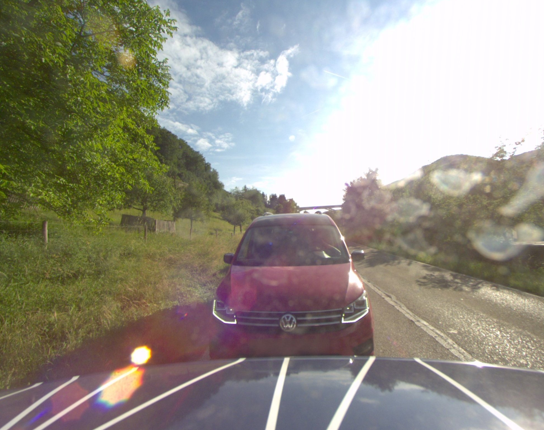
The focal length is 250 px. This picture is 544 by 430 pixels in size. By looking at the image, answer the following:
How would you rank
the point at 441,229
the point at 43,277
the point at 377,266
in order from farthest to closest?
the point at 441,229 → the point at 377,266 → the point at 43,277

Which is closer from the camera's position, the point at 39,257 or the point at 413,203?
the point at 39,257

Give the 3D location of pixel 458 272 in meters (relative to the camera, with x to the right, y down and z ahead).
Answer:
(5.95, 1.82, 7.56)

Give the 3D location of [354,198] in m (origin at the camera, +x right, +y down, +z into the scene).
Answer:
(10.42, -1.93, 30.95)

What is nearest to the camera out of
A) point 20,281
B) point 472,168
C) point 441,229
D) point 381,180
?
point 20,281

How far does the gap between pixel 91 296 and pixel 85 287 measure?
950 millimetres

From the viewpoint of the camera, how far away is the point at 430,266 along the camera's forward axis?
29.6 feet

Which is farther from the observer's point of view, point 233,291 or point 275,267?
point 275,267

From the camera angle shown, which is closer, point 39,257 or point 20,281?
point 20,281

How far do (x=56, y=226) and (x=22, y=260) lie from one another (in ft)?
16.9

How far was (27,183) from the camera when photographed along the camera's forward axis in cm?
672

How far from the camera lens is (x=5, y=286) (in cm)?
474

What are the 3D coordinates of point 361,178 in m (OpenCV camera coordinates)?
(11.49, -4.49, 31.63)

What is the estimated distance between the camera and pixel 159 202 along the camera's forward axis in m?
17.6

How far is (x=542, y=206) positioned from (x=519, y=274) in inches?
148

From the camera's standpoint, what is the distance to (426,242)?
1426 centimetres

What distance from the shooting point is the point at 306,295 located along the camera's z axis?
252cm

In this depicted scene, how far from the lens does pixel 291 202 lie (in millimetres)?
67350

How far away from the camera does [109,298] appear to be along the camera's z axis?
15.9ft

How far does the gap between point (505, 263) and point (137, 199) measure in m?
17.9

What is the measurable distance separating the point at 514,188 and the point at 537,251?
986cm

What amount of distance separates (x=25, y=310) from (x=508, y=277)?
10312 mm

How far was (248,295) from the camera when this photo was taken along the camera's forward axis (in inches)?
103
